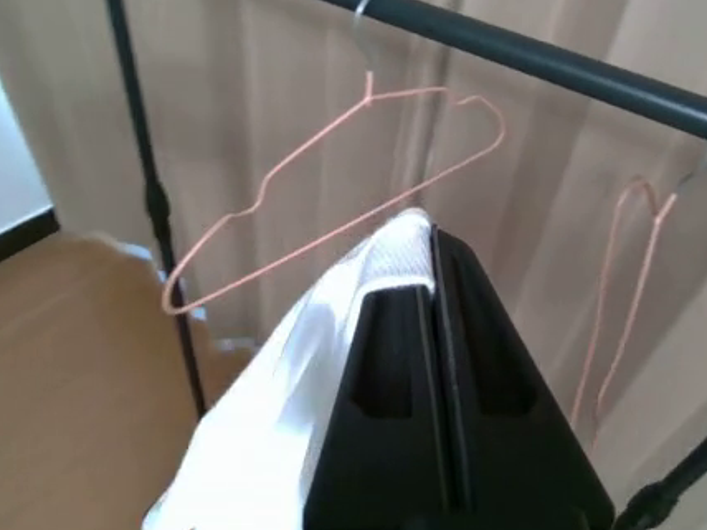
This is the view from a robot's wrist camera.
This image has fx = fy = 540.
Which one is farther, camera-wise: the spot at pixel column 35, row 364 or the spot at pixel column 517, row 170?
The spot at pixel column 35, row 364.
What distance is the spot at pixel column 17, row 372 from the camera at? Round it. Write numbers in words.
One hundred fifty-seven centimetres.
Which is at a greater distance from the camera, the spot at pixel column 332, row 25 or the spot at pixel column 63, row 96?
The spot at pixel column 63, row 96.
